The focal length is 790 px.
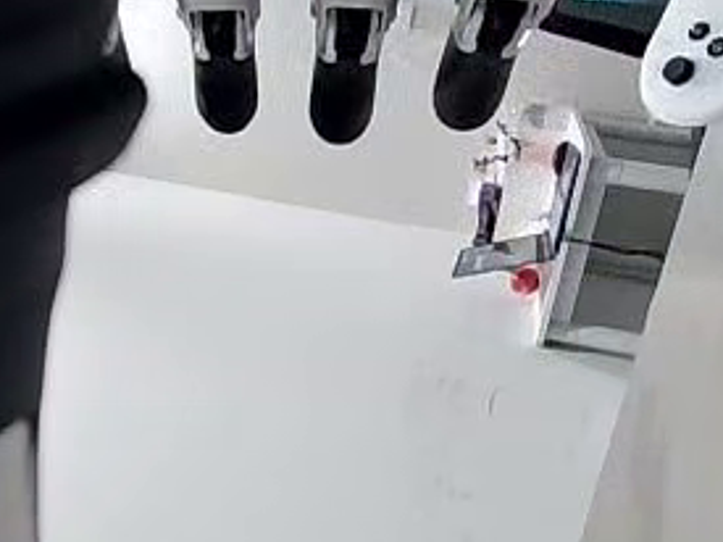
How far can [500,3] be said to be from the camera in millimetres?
148

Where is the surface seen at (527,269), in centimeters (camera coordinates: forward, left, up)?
(159.1, -30.6, 0.3)

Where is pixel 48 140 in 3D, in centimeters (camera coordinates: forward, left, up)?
(5.2, 2.1, 0.9)

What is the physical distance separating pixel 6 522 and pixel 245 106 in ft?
0.456

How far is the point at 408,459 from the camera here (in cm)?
118.5

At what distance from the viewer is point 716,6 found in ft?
1.163

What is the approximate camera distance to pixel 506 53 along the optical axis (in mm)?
165

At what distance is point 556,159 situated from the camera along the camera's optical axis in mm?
1598

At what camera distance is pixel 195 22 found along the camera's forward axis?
166mm

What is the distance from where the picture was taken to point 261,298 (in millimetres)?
1616

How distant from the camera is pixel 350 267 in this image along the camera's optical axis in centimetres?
178.2

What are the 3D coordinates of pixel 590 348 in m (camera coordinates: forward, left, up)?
(1.491, -0.392, -0.136)

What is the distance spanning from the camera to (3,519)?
0.208ft
